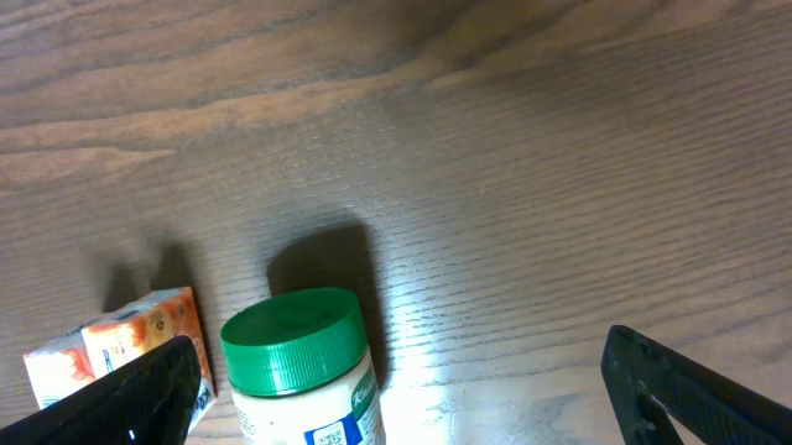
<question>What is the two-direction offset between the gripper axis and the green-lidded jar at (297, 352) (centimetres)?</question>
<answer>3.8 cm to the left, 4.5 cm down</answer>
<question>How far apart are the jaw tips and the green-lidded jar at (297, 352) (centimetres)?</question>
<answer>7.9 cm</answer>
